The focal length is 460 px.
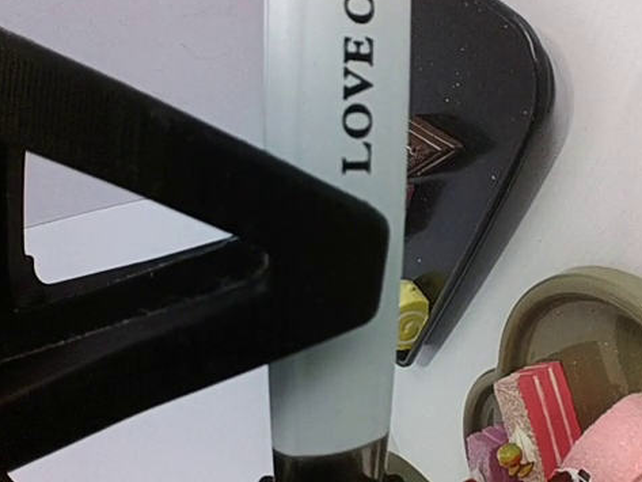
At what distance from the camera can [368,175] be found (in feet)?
0.202

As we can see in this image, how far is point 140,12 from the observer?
0.563m

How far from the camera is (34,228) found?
75.3 centimetres

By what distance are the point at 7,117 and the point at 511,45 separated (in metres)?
0.245

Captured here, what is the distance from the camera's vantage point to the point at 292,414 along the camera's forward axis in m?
0.066

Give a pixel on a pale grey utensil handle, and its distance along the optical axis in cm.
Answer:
(338, 102), 5.9 cm

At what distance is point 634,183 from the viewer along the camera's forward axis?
16.7cm

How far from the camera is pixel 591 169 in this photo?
0.190 metres

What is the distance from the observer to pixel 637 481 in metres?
0.139

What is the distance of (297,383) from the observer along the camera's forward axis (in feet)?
0.213

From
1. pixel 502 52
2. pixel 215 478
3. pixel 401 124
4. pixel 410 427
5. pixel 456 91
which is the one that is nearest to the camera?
pixel 401 124

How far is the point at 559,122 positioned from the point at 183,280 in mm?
208

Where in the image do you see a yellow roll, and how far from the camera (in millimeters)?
(413, 312), 391 millimeters

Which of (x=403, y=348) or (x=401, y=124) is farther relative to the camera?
(x=403, y=348)

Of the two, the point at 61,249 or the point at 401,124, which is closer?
the point at 401,124

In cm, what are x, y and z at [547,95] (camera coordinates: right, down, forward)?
(10.3, -6.7, 18.6)

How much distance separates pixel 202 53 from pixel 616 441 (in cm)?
68.5

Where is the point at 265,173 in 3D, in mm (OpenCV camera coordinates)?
(-6, -8, 53)

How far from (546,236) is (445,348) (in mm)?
172
